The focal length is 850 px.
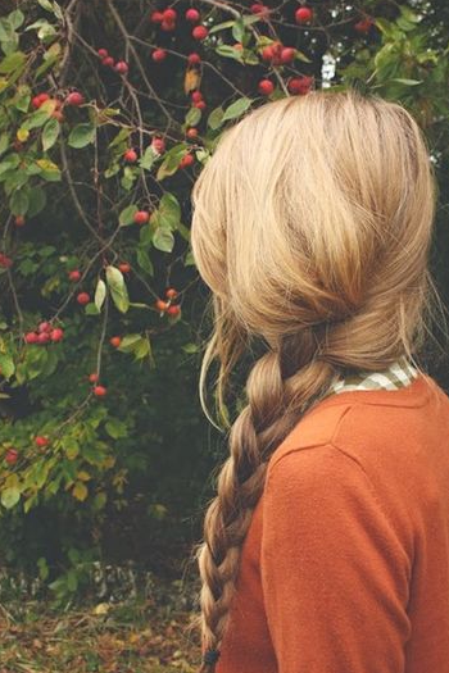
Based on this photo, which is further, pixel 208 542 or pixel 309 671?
pixel 208 542

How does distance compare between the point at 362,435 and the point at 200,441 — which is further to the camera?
the point at 200,441

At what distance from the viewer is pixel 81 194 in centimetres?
430

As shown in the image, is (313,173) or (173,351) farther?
(173,351)

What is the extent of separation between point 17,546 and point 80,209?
2352 mm

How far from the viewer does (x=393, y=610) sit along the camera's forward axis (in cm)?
92

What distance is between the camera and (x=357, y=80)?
2610mm

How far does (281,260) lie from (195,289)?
3325 millimetres

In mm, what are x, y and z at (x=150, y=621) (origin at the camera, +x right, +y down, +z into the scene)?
(-384, 1481, 4368)

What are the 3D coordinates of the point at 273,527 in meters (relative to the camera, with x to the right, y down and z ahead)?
(0.05, 0.21, 0.92)

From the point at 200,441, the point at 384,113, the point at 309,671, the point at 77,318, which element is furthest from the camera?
the point at 200,441

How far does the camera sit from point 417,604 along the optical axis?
1001 millimetres

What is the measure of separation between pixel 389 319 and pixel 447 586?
33cm

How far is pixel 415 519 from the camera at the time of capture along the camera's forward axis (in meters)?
0.97

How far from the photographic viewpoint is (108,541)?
4.80 meters

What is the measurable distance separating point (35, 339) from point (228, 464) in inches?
57.8

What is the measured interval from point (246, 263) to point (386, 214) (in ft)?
0.59

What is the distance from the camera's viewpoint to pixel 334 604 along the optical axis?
0.89 meters

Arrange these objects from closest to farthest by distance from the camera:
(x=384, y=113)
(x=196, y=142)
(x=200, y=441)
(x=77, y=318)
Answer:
(x=384, y=113)
(x=196, y=142)
(x=77, y=318)
(x=200, y=441)

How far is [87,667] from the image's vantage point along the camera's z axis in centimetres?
391

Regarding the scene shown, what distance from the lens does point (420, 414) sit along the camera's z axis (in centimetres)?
107

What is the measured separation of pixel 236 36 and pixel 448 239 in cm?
340

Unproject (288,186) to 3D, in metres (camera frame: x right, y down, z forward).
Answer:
(0.08, -0.18, 1.03)
